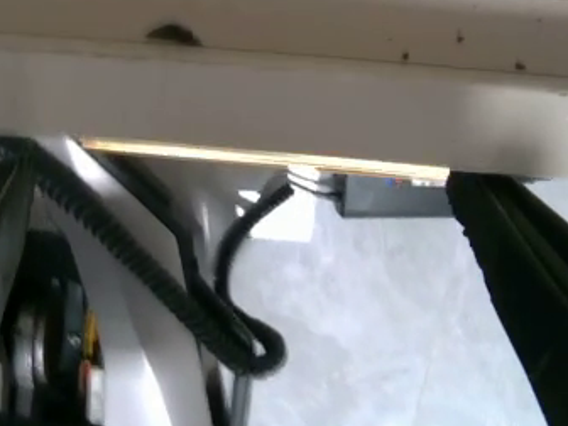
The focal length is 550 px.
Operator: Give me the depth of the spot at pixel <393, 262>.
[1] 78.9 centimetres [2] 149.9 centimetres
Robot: 1
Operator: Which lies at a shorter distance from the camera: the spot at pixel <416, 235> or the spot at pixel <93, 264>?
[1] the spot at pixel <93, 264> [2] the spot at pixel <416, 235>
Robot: 1
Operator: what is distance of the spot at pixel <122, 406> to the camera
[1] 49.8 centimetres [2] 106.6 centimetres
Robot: 1
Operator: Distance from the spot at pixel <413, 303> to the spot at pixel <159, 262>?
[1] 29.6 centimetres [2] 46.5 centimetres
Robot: 2
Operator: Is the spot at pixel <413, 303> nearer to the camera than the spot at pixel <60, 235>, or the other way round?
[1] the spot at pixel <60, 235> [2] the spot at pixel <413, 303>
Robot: 1
